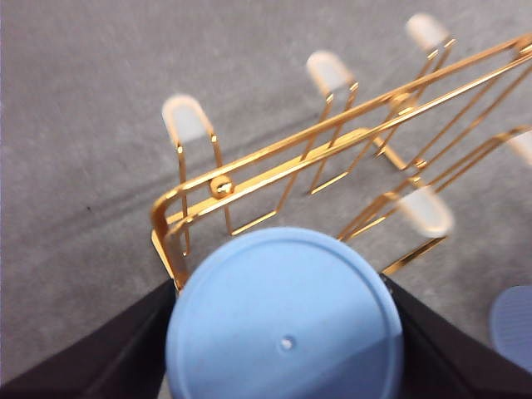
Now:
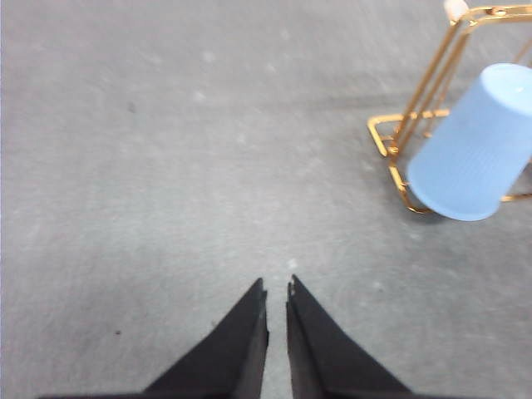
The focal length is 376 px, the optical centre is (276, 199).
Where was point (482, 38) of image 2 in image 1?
[287, 30]
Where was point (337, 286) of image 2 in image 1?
out of view
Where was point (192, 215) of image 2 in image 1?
out of view
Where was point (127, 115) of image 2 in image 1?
out of view
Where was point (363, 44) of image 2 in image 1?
[125, 84]
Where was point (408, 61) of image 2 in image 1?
[195, 97]
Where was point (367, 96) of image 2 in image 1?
[144, 179]
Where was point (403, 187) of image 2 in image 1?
hidden
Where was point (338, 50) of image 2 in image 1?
[87, 105]
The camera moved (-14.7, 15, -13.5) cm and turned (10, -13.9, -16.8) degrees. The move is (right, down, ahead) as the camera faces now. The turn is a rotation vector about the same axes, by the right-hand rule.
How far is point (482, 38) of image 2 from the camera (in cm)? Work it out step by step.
Same point in image 1: (287, 30)
Lens distortion: small
Corrected for the turn = (287, 30) rotated by (-10, 13.9, 16.8) degrees = (416, 120)
Shift in y = 120 - 38 = 82 px
Pixels from centre = 120 - 199 = -79 px
Depth = (focal length × move down - pixels from centre × move ahead) / shift = (376 × 15 - (-79) × (-13.5)) / 82 = (5640 - 1066.5) / 82 = 4573.5 / 82 = 55.8 cm
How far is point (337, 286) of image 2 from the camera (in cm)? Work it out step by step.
Same point in image 1: out of view, so can't triangulate
Depth ≈ 33.2 cm
